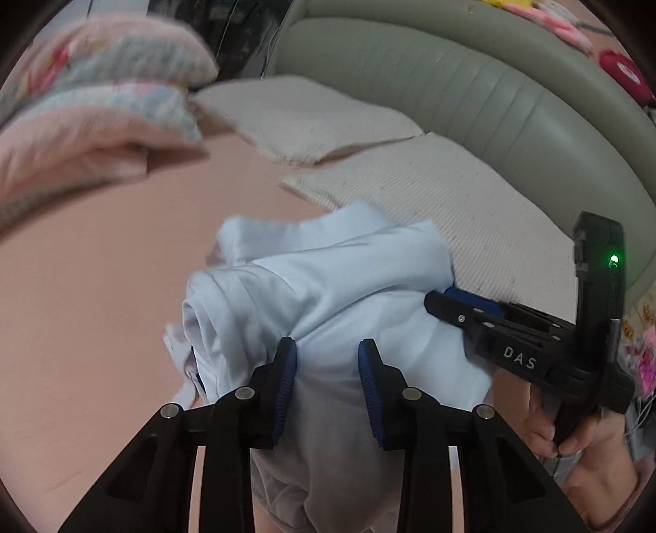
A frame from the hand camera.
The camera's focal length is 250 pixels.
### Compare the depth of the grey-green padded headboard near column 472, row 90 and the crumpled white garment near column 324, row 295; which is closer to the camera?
the crumpled white garment

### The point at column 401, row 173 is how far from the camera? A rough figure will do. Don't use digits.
fifteen inches

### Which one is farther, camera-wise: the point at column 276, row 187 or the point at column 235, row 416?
the point at column 276, row 187

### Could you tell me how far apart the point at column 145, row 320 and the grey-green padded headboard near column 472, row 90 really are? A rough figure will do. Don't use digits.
thirty-one inches

